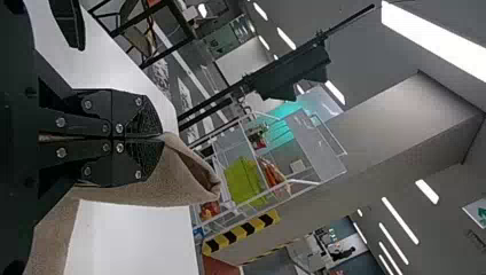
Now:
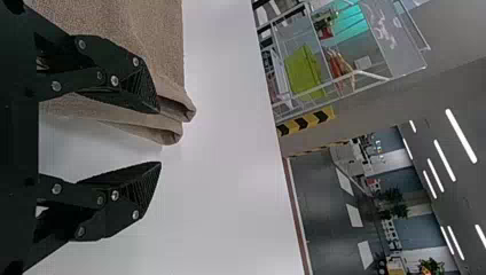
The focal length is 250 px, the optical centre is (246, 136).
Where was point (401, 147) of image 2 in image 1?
[354, 231]
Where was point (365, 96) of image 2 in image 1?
[303, 197]
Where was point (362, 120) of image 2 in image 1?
[307, 219]
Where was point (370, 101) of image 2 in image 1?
[309, 201]
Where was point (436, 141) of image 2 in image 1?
[381, 224]
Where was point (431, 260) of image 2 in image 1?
out of view
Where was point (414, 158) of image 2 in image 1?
[368, 242]
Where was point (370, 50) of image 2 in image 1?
[301, 156]
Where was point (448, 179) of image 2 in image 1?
[402, 262]
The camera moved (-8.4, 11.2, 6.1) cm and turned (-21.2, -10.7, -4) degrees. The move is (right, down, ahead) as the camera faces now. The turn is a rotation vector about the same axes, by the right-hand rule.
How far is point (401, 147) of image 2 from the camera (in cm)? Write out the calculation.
In image 1: (354, 231)
Lens distortion: small
Corrected for the turn = (354, 231) rotated by (21.2, 10.7, 4) degrees = (400, 147)
Shift in x = 400 − 401 = -1 px, too small to triangulate
Depth ≈ 1010.9 cm
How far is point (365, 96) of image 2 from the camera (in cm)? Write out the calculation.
In image 1: (303, 197)
Lens distortion: small
Corrected for the turn = (303, 197) rotated by (21.2, 10.7, 4) degrees = (352, 109)
Shift in x = 352 − 365 = -13 px
Pixels from centre = 352 − 246 = 106 px
Depth = (focal length × move right − pixels from centre × move ahead) / shift = (250 × (-8.4) − 106 × 6.1) / (-13) = (-2100 − 646.6) / (-13) = -2746.6 / (-13) = 211.3 cm
